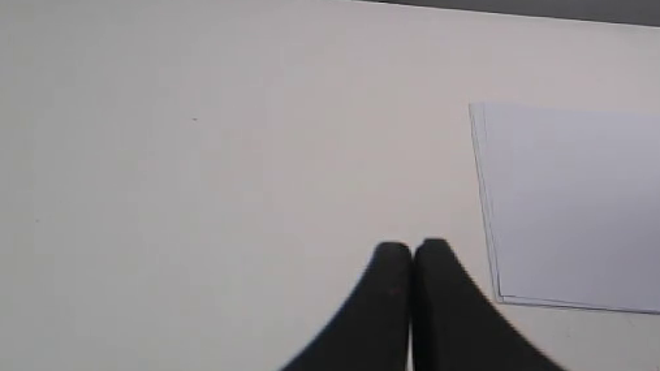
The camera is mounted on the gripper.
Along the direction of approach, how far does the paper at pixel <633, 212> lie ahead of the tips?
10.9 in
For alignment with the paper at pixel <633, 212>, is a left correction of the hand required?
No
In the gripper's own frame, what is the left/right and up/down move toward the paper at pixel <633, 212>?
Right 5.7 in and down 4.7 in
